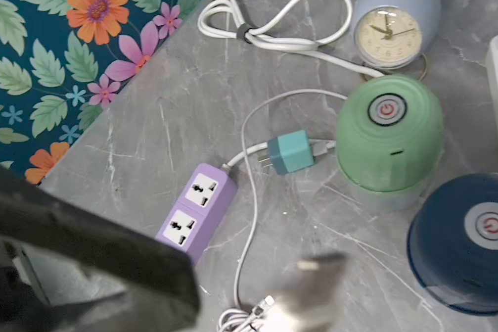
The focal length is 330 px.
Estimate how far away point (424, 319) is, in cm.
30.3
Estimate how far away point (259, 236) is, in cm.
38.8
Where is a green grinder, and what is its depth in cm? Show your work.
Position in the image: (389, 132)
Endpoints: (336, 143), (442, 143)
Apparent span = 442 - 336 = 106 px
Actual span ≈ 7.9 cm
Depth = focal length * actual span / apparent span = 330 * 7.9 / 106 = 24.6 cm
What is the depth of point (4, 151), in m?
0.558
